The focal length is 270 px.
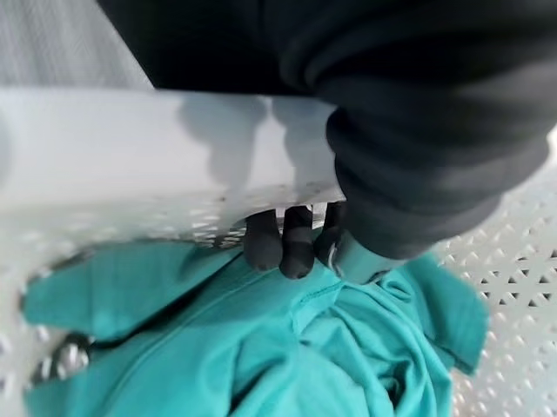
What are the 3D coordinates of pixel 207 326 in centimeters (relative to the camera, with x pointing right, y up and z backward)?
(-3.5, -4.6, -12.3)

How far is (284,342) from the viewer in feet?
0.430

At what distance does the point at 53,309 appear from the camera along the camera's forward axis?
0.112 m

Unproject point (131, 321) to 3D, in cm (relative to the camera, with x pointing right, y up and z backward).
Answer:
(-6.7, -4.3, -12.1)

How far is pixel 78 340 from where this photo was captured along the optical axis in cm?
12.6

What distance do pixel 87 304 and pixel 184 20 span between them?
0.115 meters

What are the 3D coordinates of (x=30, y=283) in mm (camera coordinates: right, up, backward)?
(-104, -24, -111)

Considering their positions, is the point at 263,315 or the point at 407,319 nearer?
the point at 263,315

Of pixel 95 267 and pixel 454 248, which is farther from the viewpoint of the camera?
pixel 454 248

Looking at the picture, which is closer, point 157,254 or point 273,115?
point 273,115

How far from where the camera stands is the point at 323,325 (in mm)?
161

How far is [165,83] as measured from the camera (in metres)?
0.070

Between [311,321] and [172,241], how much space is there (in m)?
0.088

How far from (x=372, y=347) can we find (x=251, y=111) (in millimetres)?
162

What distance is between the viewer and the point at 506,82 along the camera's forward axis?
3.7cm

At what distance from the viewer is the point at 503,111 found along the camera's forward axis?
0.039 meters

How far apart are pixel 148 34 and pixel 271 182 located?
43 millimetres

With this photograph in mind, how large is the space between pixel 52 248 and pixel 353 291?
0.515 ft

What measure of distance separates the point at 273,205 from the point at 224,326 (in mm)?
60

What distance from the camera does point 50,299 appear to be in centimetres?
11.3

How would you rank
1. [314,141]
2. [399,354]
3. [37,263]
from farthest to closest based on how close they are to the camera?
[399,354] > [37,263] > [314,141]

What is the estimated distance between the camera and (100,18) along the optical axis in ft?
0.317

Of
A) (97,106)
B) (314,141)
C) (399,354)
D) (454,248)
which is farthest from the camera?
(454,248)
